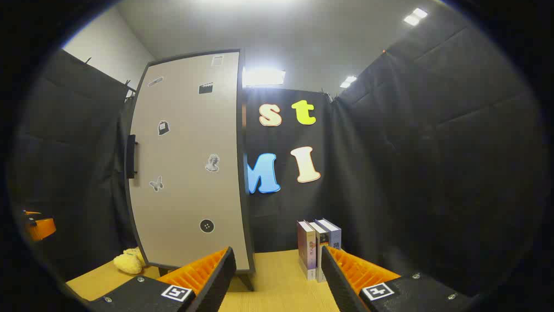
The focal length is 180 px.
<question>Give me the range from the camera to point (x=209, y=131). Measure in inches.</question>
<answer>18</answer>
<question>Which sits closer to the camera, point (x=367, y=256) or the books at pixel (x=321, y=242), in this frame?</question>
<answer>books at pixel (x=321, y=242)</answer>
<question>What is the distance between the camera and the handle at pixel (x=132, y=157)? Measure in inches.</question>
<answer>15</answer>
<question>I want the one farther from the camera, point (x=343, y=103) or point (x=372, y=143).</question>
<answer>point (x=343, y=103)</answer>
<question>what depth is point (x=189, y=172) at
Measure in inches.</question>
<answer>17</answer>
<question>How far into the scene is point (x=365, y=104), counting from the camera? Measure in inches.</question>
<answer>38</answer>
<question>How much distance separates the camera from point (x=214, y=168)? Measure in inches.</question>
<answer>17</answer>
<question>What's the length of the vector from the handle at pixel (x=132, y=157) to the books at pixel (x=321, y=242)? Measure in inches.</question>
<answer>26</answer>
